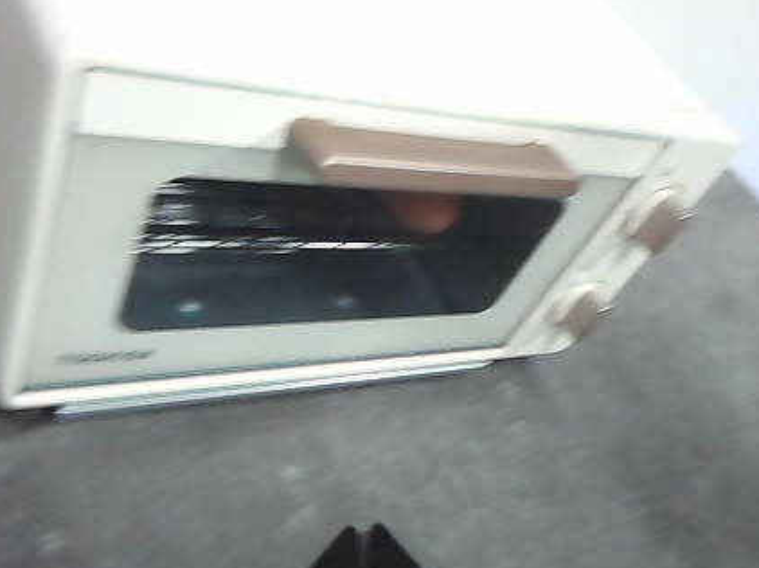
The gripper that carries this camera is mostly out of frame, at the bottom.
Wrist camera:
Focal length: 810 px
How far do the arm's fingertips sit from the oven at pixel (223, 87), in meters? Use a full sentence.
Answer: The straight-line distance between the gripper tips and the oven at pixel (223, 87) is 0.189 m.
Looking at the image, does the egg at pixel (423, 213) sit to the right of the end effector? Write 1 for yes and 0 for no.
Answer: 1
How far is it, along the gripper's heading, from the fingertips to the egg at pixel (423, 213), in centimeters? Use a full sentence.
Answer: Measured along the approach axis, the fingertips are short of the egg at pixel (423, 213) by 27.6 cm.
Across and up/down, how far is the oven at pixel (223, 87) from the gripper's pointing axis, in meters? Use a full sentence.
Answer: Aligning the claw with the oven at pixel (223, 87) in the gripper's frame takes 0.047 m to the left and 0.058 m up.
